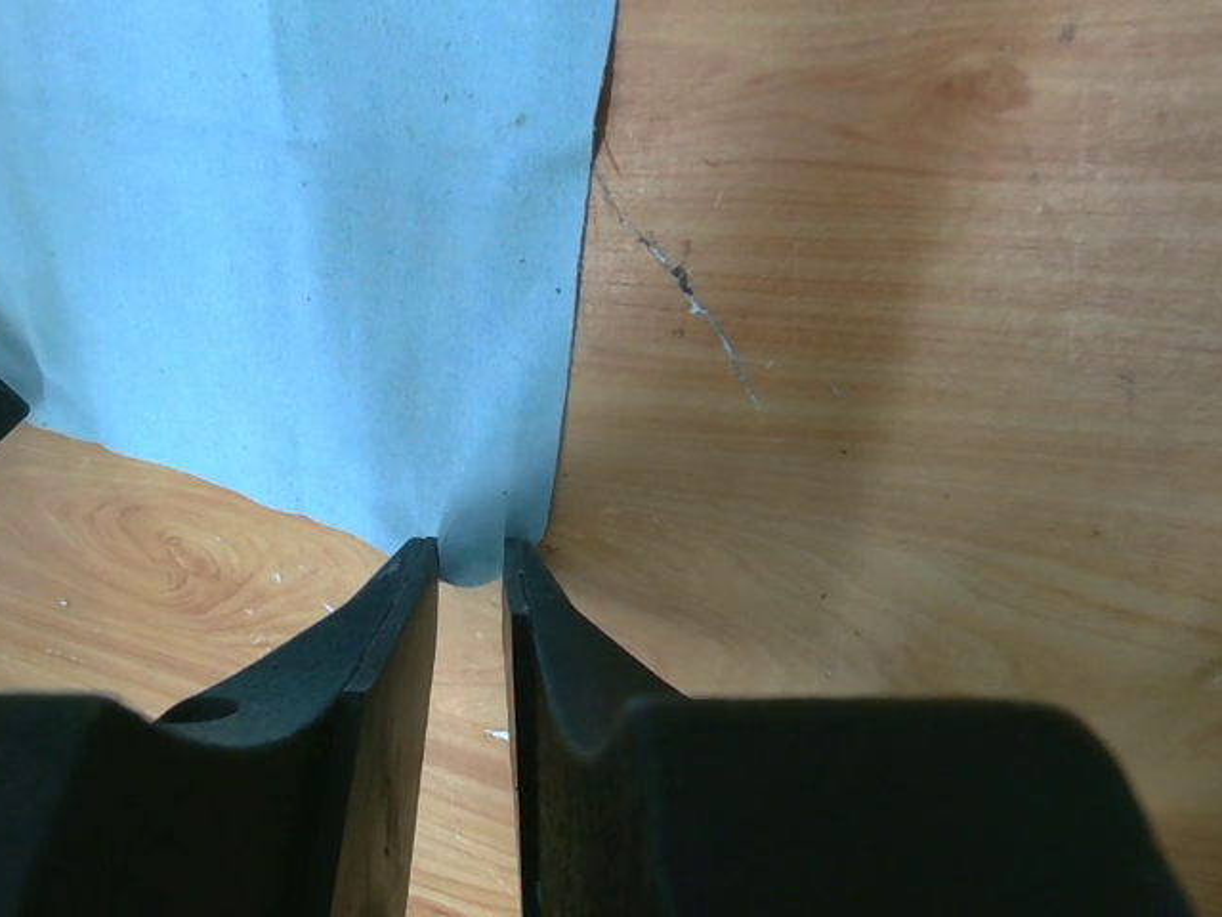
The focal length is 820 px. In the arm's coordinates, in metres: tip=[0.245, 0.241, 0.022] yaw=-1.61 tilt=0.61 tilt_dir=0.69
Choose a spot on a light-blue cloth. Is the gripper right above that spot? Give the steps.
Light-blue cloth: pixel (270, 180)
Spot straight below the gripper: (482, 547)
Gap right in the image ≈ -0.038 m
Gap up in the image ≈ 0.065 m
Image right, in the arm's axes = (cos(yaw), sin(yaw)) = (cos(-1.61), sin(-1.61)) = (-0.039, -0.999)
Image up, in the arm's axes = (-sin(yaw), cos(yaw)) = (0.999, -0.039)
Move = gap right × image right + gap up × image up = -0.038 × (-0.039, -0.999) + 0.065 × (0.999, -0.039) = (0.066, 0.035) m
New position = tip + move = (0.245, 0.241) + (0.066, 0.035) = (0.311, 0.276) m
Distance to move = √(0.066² + 0.035²) = 0.075 m
Lined up (within 0.02 m)? 0.075 ≥ 0.02, so no
